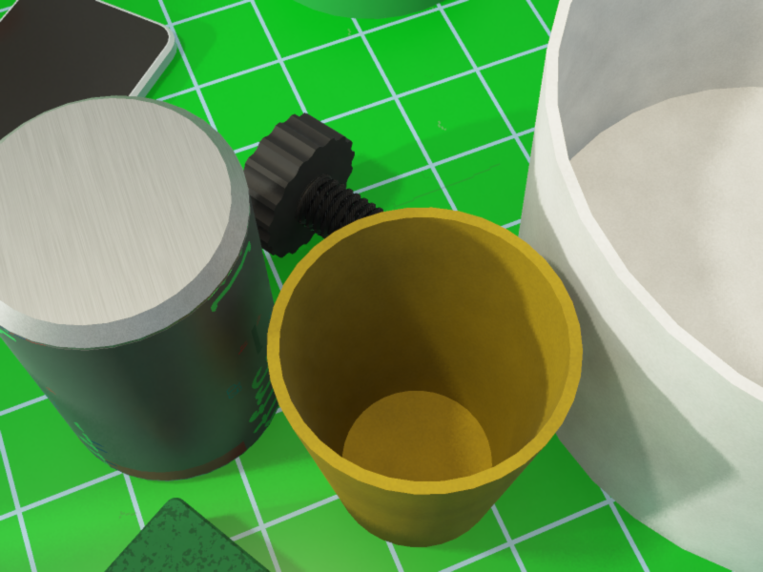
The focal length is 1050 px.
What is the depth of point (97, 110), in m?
0.274
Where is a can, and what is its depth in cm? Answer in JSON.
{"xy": [136, 283], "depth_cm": 25.0}
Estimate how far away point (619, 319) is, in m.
0.256
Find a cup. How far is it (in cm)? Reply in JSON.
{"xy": [423, 366], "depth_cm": 33.7}
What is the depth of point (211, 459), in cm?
32.9
